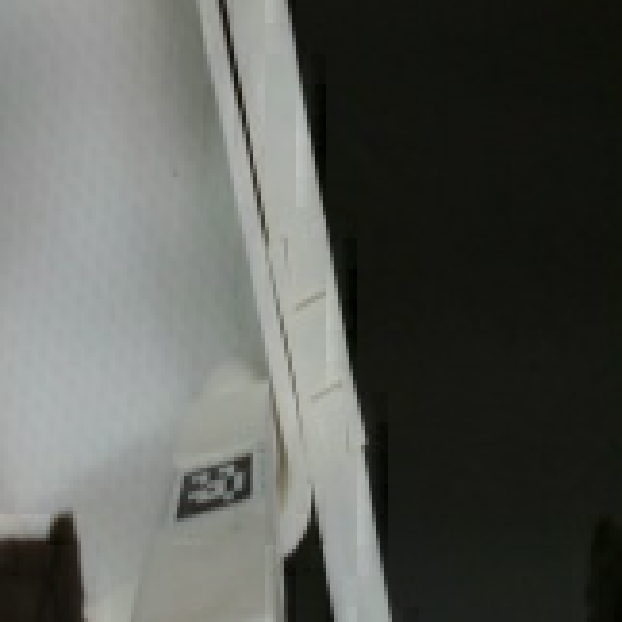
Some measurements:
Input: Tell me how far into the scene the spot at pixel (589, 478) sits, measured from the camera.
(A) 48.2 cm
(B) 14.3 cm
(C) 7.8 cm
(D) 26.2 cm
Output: D
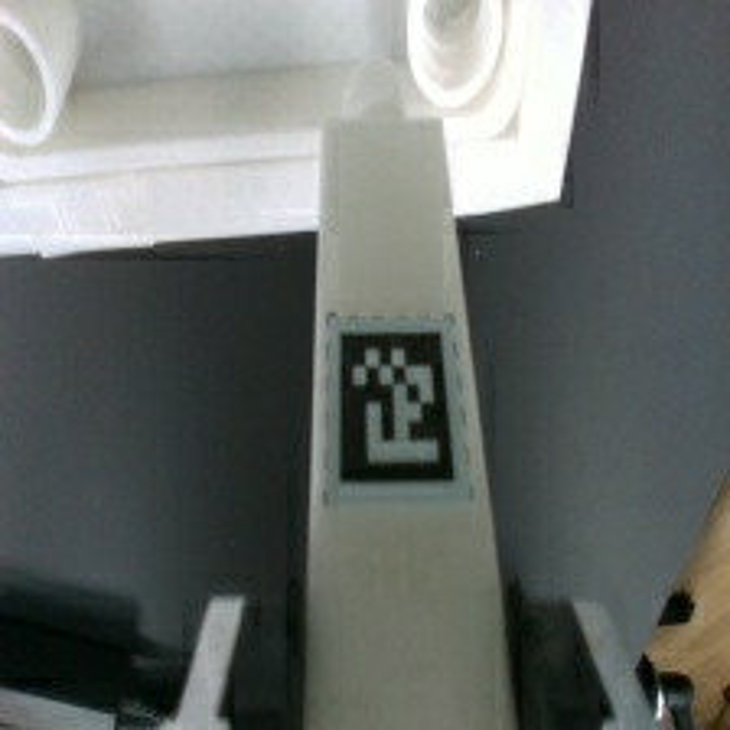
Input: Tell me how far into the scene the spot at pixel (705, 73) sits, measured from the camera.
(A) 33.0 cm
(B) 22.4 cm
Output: B
